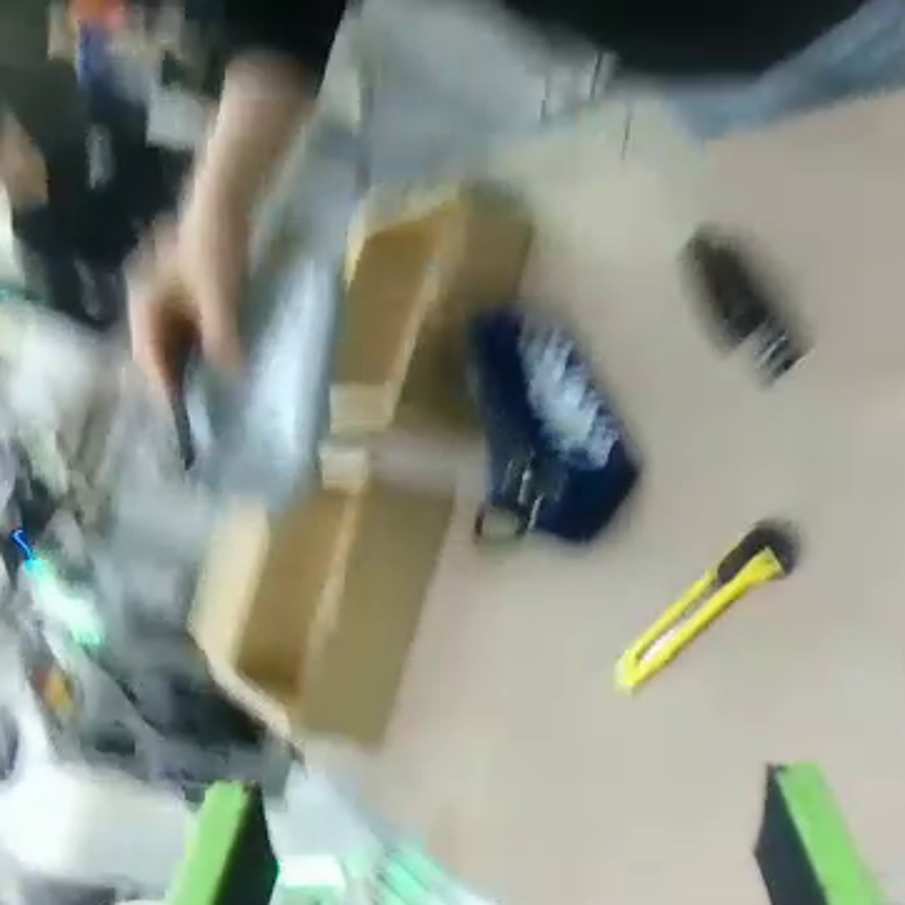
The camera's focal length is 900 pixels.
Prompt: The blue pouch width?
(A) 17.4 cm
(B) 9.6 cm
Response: B

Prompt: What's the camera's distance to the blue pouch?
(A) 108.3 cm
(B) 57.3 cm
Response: B

